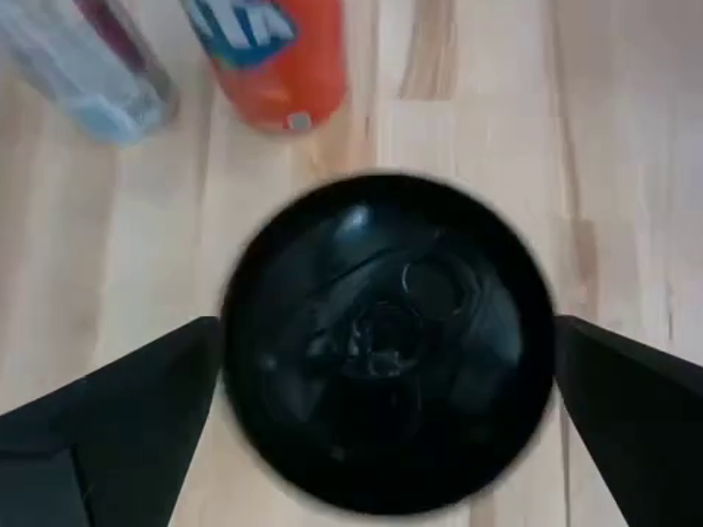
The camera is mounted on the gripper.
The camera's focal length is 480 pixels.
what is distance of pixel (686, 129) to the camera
Approximately 24.9 centimetres
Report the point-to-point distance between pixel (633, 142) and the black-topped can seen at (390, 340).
Approximately 20.9 centimetres
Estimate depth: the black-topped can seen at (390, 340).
Approximately 11.4 centimetres
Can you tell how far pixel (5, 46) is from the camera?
Approximately 16.7 centimetres
